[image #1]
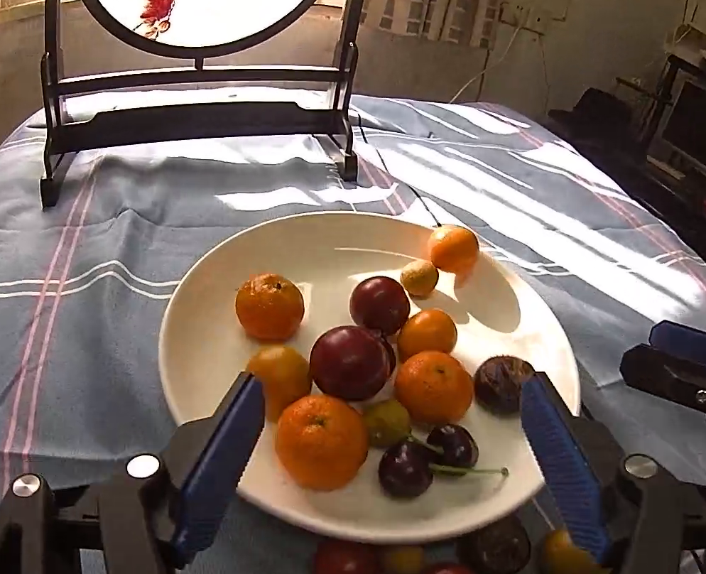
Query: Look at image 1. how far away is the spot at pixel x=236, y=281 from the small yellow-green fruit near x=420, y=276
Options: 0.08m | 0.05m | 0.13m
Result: 0.13m
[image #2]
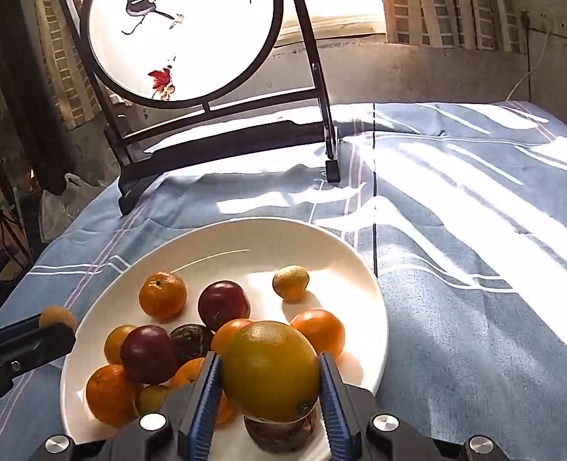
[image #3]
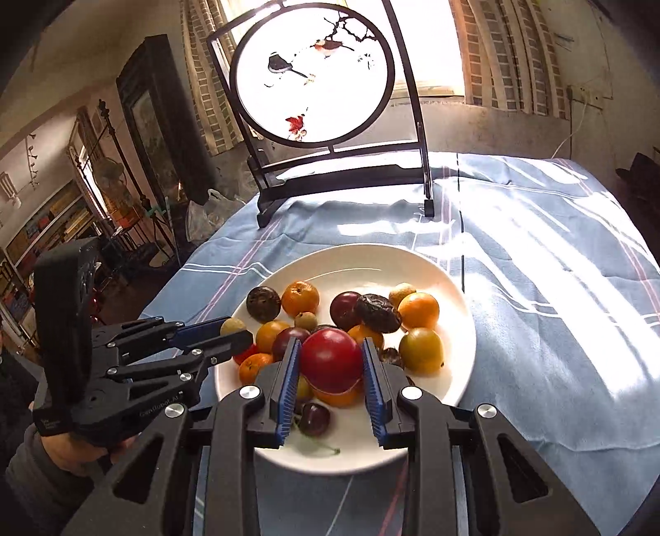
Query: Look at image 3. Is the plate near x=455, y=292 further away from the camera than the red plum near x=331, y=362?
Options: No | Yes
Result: Yes
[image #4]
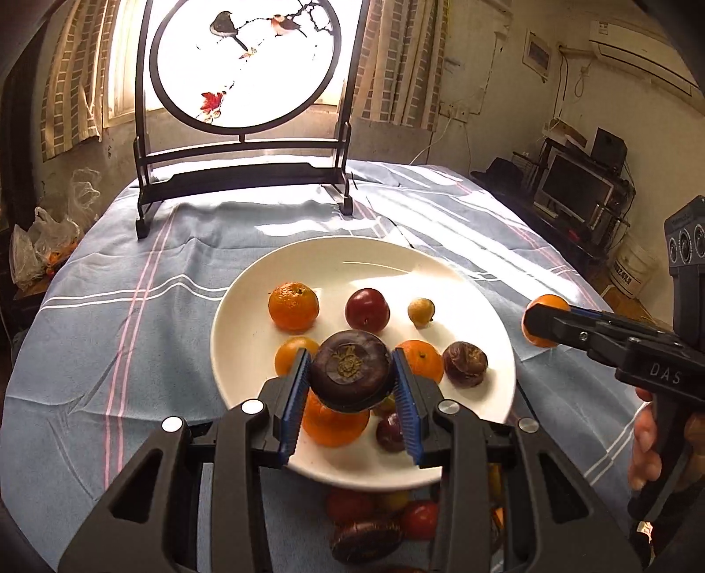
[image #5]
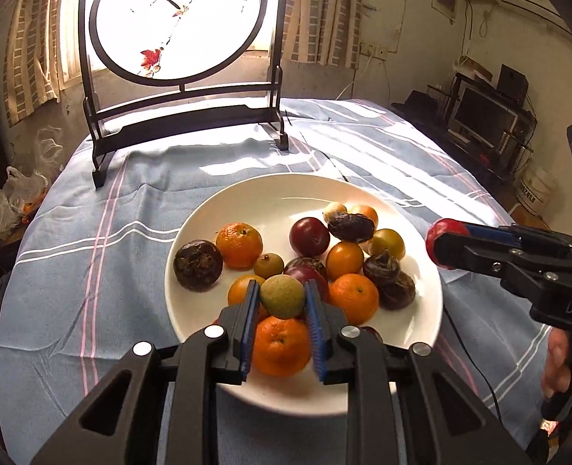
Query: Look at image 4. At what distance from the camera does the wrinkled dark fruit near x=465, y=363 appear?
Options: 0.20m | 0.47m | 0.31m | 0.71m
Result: 0.20m
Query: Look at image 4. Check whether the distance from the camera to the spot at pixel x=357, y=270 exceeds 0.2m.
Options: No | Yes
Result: Yes
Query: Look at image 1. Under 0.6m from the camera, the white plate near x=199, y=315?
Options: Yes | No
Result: Yes
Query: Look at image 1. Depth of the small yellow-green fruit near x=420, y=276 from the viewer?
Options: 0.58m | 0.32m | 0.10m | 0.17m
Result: 0.32m
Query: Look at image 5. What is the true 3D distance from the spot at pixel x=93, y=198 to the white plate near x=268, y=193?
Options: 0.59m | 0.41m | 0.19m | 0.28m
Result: 0.28m
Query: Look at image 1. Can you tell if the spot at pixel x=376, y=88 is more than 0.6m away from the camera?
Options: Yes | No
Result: Yes
